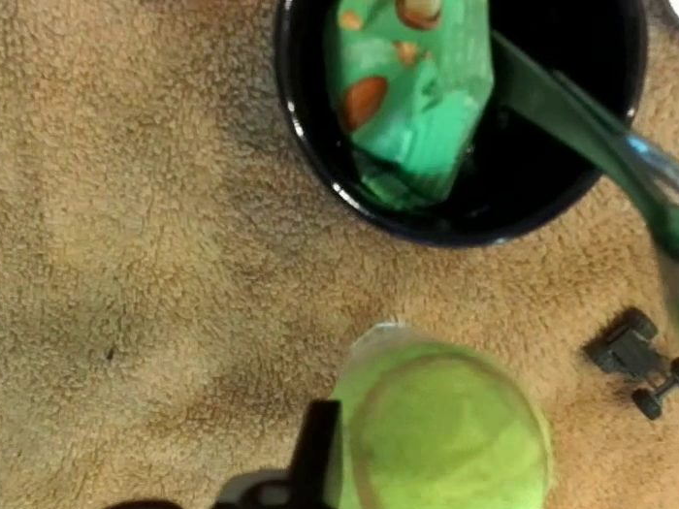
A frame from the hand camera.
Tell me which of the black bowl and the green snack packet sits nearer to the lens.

The green snack packet is the nearer one.

